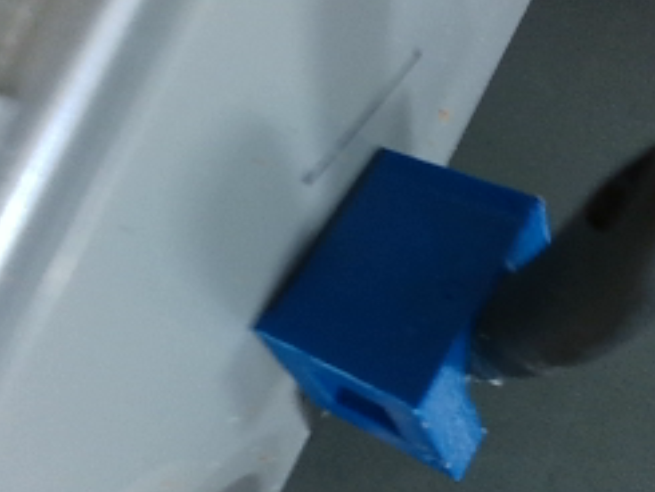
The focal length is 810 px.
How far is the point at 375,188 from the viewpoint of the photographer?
6.89 inches

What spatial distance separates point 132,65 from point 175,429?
8.3cm

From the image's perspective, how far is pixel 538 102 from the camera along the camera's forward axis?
0.406 m

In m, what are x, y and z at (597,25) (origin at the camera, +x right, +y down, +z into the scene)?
(0.135, -0.110, 0.402)

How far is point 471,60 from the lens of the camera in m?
0.224

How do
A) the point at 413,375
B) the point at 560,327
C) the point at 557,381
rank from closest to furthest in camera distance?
the point at 560,327
the point at 413,375
the point at 557,381

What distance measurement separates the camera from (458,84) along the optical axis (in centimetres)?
22.2

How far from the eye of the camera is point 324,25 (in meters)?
0.129

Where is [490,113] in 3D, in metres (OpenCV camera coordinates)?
(0.083, -0.068, 0.413)

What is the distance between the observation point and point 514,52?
0.414 m

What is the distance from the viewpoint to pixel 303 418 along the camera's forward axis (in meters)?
0.245

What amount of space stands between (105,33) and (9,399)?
0.150 ft

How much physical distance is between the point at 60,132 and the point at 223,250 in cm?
4.9

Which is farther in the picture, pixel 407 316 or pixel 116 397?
pixel 407 316

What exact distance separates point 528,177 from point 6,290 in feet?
1.112

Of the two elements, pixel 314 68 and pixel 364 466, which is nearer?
pixel 314 68

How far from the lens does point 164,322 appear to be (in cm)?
12.9

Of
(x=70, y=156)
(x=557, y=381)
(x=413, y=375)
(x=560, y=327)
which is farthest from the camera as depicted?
(x=557, y=381)

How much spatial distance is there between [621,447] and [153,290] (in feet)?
1.017

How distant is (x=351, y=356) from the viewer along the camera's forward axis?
15.4cm

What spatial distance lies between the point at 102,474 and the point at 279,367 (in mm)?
66

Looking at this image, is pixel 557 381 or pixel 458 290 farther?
pixel 557 381

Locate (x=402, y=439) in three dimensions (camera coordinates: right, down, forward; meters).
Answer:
(0.016, 0.041, 0.174)
